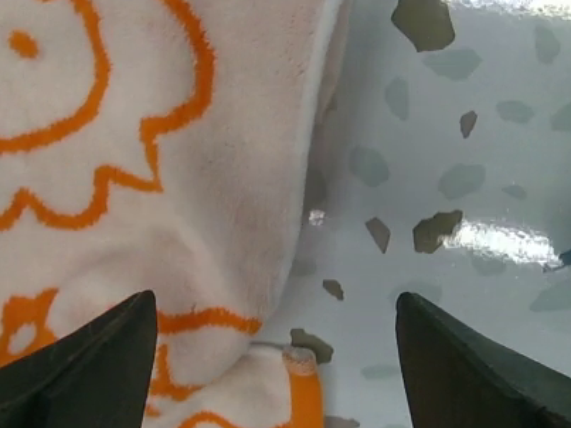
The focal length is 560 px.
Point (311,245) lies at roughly 0.21 m from the camera.
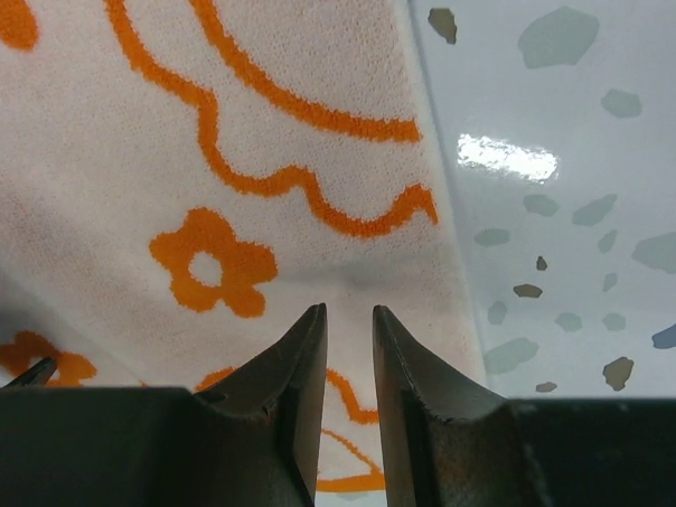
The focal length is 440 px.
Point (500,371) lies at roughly 0.18 m from the camera.
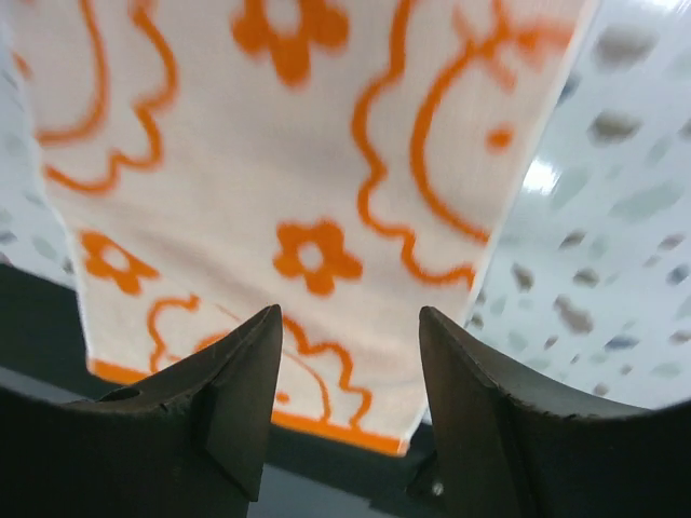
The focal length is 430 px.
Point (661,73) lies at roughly 0.16 m from the camera.
